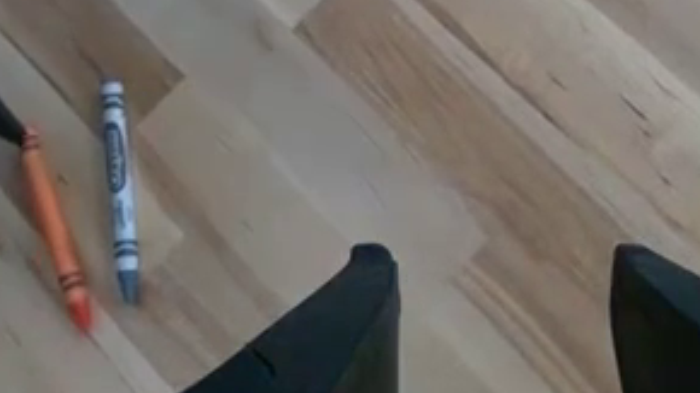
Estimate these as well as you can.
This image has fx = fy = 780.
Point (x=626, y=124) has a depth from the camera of 0.288m.
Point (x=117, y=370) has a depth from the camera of 0.322m.
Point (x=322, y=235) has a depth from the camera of 0.310m.
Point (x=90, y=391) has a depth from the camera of 0.324m.
